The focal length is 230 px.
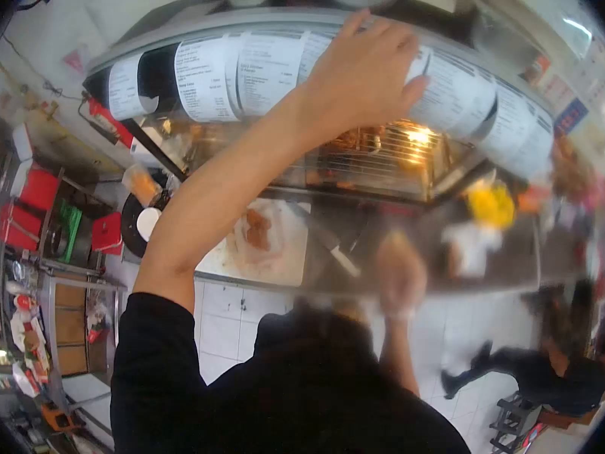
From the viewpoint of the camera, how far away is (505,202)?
0.729m

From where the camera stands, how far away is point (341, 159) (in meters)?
0.706

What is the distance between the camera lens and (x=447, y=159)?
587mm

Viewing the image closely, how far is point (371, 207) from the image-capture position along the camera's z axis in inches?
29.13

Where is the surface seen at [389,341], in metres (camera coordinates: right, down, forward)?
(0.153, 0.202, 0.356)

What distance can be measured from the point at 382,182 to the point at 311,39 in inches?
21.96

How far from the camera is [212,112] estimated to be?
0.287 metres

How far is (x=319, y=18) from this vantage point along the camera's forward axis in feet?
0.655

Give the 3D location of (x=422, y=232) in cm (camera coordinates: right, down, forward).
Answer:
(41.9, 2.0, 74.2)

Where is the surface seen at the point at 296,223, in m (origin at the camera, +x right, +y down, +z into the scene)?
(-0.022, -0.011, 0.822)

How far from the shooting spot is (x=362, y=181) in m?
0.715

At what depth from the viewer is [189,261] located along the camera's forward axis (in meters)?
0.223

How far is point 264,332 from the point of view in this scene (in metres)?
0.657
